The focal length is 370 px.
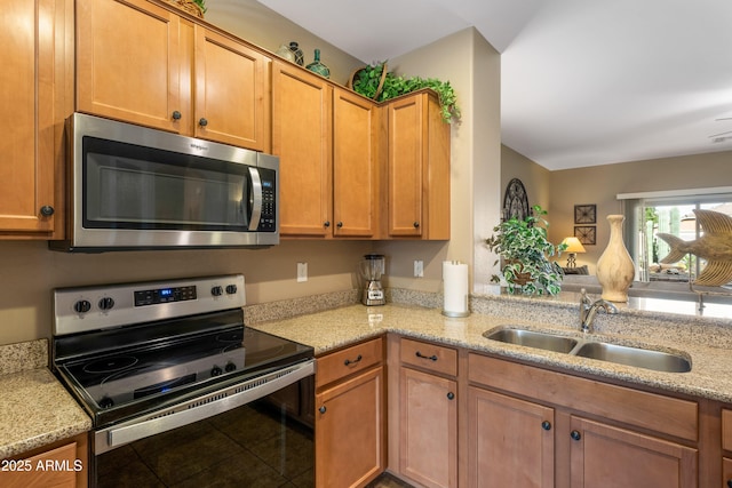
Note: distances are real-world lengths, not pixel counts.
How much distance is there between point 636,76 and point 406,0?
2.24 meters

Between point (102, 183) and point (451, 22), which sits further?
point (451, 22)

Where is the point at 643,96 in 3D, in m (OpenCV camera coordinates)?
(2.65, -1.41, 3.49)

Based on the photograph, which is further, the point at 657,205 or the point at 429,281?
the point at 657,205

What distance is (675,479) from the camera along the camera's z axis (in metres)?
1.20

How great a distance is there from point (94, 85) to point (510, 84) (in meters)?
3.05

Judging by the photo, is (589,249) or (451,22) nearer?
(451,22)

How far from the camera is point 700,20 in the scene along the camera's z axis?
7.39ft

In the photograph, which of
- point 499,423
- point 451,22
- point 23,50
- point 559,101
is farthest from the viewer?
point 559,101

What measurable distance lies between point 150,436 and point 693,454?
168cm

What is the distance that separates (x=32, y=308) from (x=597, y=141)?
6101 millimetres

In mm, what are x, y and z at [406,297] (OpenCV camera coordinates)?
(286, 379, 2574)

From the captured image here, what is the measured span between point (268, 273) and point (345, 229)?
52cm

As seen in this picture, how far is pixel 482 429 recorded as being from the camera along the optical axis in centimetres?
164

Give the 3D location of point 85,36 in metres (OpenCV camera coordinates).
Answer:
(-0.94, -0.70, 1.23)

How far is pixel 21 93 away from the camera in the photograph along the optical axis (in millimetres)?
1113

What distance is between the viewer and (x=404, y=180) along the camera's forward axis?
2266 millimetres

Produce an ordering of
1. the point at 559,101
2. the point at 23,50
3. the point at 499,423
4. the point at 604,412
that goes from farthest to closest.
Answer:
the point at 559,101 > the point at 499,423 > the point at 604,412 > the point at 23,50

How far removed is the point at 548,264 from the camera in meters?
2.20

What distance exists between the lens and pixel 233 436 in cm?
125

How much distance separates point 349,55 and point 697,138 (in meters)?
5.32

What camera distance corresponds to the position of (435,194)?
2260 millimetres

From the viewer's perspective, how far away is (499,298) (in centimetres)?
215
